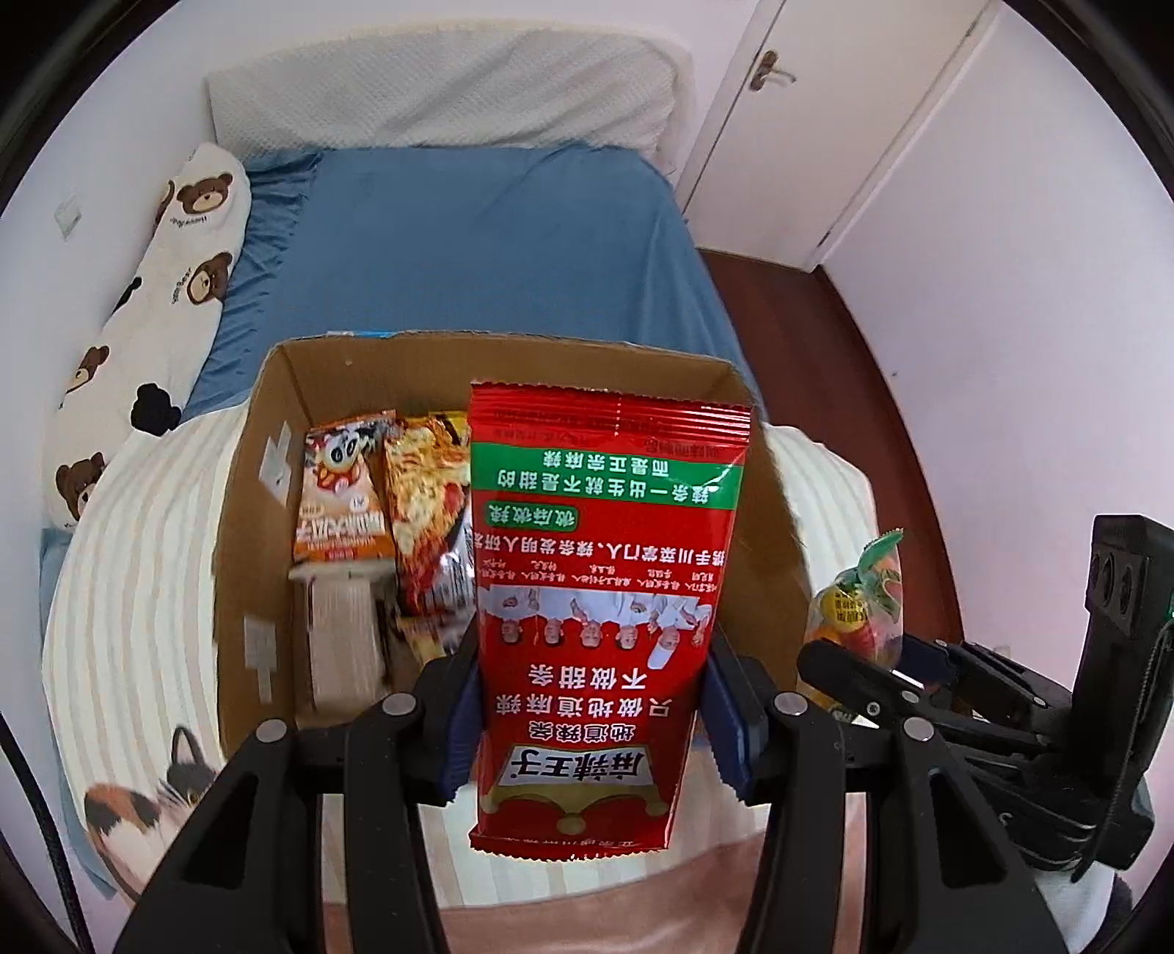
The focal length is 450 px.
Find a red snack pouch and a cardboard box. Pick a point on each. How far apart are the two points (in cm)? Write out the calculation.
Red snack pouch: pixel (610, 588), depth ≈ 9.2 cm
Cardboard box: pixel (514, 352), depth ≈ 30.4 cm
Gap across the image ≈ 13.5 cm
Depth gap = 30.4 − 9.2 = 21.2 cm
Total distance = √(gap across the image² + depth gap²) = √(13.5² + 21.2²) = 25.1 cm
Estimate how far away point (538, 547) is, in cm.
9.0
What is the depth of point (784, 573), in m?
0.267
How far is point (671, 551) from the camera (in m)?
0.092
